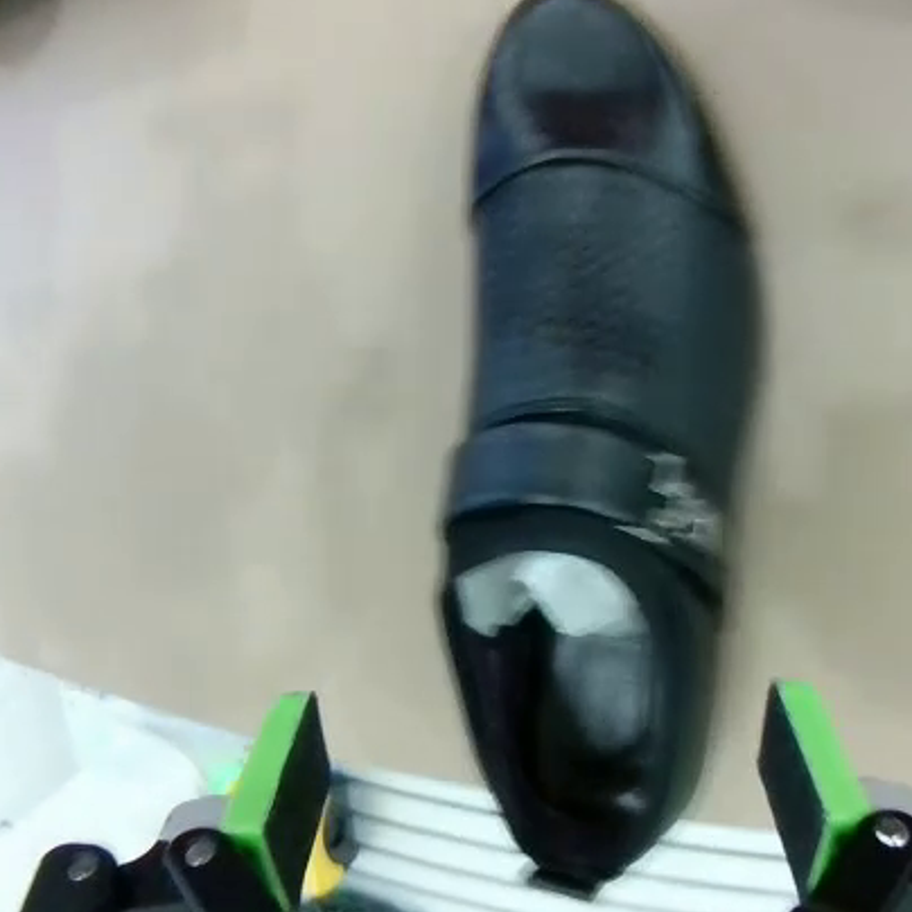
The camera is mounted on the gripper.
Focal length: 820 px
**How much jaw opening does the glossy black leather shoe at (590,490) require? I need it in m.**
Around 0.074 m across.

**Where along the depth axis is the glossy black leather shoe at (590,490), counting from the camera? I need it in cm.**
19.4 cm or so.

